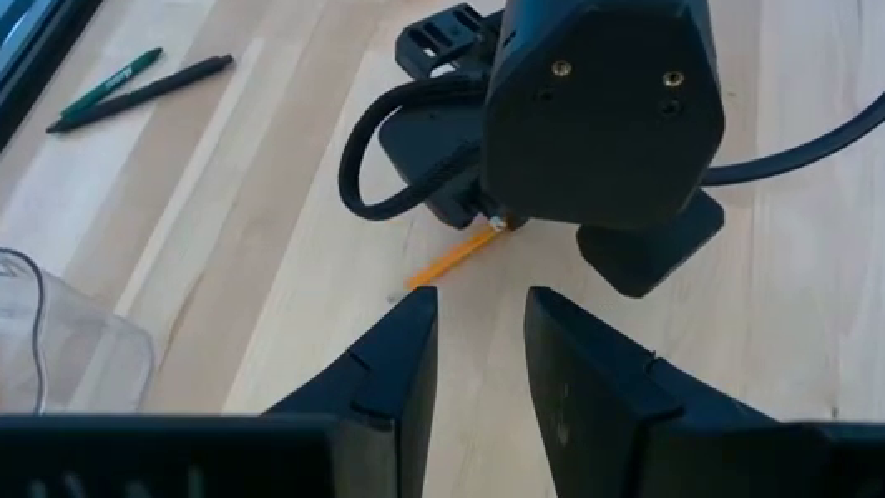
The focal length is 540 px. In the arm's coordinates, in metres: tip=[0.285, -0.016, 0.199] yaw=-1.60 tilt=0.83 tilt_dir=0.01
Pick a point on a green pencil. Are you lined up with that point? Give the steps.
Green pencil: pixel (148, 58)
Where the gripper would land if lowered straight down: (472, 433)
Offset right in the image ≈ -0.244 m
Offset up in the image ≈ 0.277 m
Image right, in the arm's axes = (cos(yaw), sin(yaw)) = (cos(-1.60), sin(-1.60)) = (-0.029, -1.000)
Image up, in the arm's axes = (-sin(yaw), cos(yaw)) = (1.000, -0.029)
Move = offset right × image right + offset up × image up = -0.244 × (-0.029, -1.000) + 0.277 × (1.000, -0.029) = (0.284, 0.236) m
Goal = tip + move = (0.285, -0.016) + (0.284, 0.236) = (0.569, 0.220) m
Distance to move = √(0.284² + 0.236²) = 0.369 m
Lined up (within 0.02 m)? 0.369 ≥ 0.02, so no
